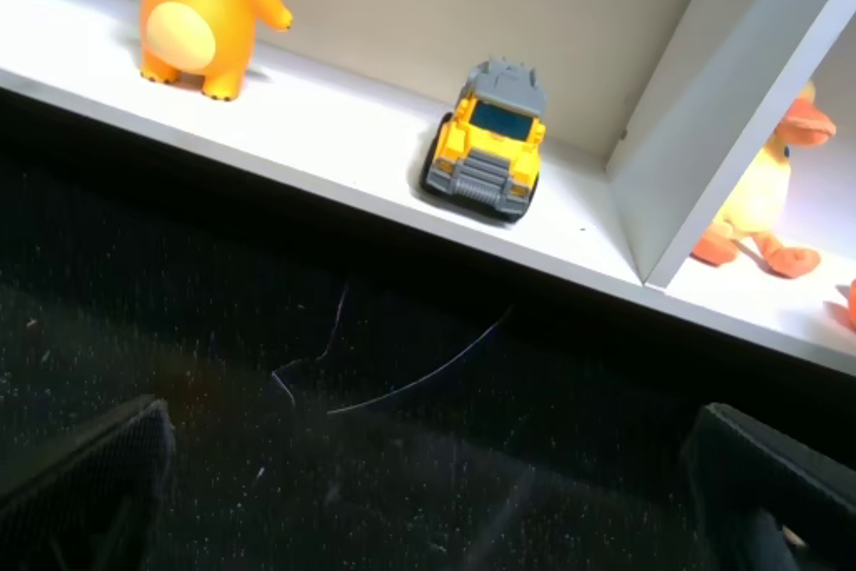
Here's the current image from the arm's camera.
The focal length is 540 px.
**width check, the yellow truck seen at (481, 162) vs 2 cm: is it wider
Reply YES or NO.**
YES.

